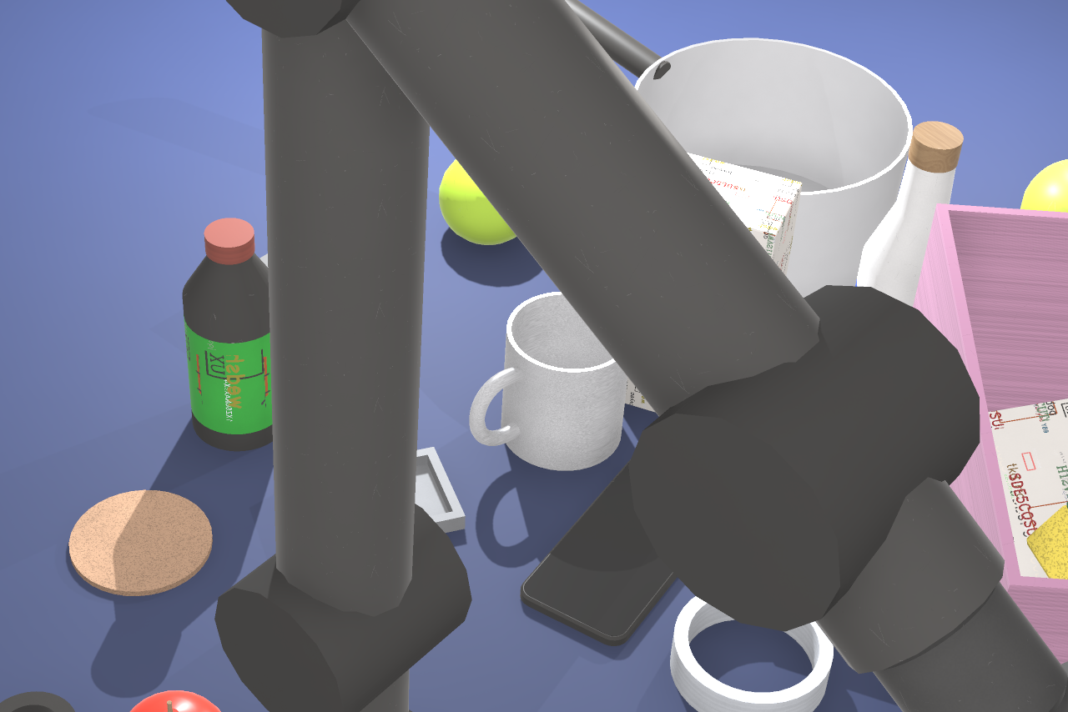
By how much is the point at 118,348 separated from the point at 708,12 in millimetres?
652

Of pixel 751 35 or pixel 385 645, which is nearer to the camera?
pixel 385 645

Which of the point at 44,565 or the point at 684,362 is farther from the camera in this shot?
the point at 44,565

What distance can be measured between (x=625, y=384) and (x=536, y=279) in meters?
0.187

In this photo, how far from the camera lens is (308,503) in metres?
0.859

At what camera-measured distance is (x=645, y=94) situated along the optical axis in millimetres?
1428

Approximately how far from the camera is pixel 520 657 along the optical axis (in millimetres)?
1142

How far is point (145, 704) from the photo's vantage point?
103.4 centimetres

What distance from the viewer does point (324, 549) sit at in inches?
34.45

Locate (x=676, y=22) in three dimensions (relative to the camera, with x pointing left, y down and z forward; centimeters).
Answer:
(-12.3, -28.9, 169.7)

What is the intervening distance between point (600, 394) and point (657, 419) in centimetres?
57.8

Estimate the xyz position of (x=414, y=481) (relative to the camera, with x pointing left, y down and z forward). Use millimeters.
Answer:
(54, 57, 881)

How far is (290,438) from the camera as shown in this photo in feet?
2.758

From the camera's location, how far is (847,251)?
1.364 meters

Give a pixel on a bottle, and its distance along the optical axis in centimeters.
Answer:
[229,340], 120.0 centimeters

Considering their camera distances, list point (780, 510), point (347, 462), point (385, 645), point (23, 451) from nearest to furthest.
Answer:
1. point (780, 510)
2. point (347, 462)
3. point (385, 645)
4. point (23, 451)

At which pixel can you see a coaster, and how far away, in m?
(140, 543), 1.189 m

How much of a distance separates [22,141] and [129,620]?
510mm

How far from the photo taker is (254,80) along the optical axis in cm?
159.3
